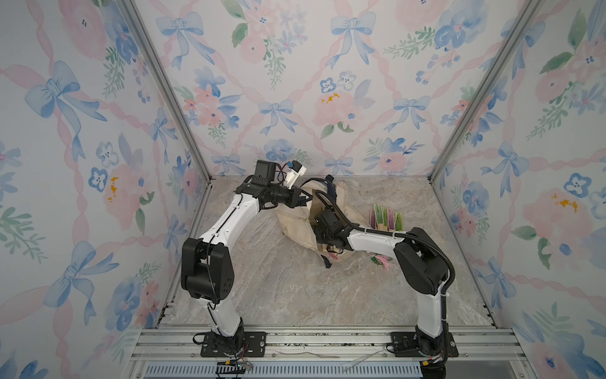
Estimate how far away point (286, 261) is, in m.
0.945
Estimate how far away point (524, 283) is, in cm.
73.5
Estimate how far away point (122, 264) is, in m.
0.675
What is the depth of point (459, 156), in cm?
107.0
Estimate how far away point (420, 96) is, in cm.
94.6
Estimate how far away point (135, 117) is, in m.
0.759
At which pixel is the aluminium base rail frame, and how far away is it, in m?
(293, 352), 0.751 m
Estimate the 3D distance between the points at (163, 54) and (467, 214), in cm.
133.1
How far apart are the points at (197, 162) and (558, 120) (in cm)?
132.2
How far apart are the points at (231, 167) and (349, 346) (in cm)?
96.1
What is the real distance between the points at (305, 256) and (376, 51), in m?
0.799
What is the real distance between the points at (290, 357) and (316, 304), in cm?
18.1
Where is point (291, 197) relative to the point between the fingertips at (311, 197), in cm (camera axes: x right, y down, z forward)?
-6.7, 0.2, -8.3
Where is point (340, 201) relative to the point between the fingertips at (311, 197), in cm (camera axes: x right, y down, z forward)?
11.2, 1.4, 7.5
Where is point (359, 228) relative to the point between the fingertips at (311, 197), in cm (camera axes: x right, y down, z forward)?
13.7, 9.3, -13.5
